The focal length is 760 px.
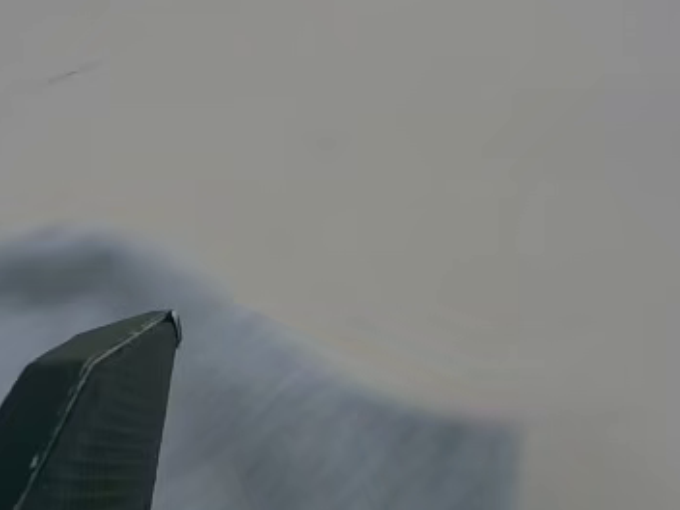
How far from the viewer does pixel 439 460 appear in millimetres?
166

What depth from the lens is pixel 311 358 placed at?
0.197m

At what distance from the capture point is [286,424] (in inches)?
7.13

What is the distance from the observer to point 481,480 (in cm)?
16.0

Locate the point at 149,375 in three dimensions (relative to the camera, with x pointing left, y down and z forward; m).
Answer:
(0.023, 0.014, 0.091)

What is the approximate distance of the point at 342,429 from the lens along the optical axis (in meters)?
0.178

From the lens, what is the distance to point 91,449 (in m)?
0.072

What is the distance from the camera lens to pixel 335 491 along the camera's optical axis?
165 mm

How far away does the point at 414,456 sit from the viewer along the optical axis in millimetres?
168

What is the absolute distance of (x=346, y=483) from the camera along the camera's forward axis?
0.545 ft
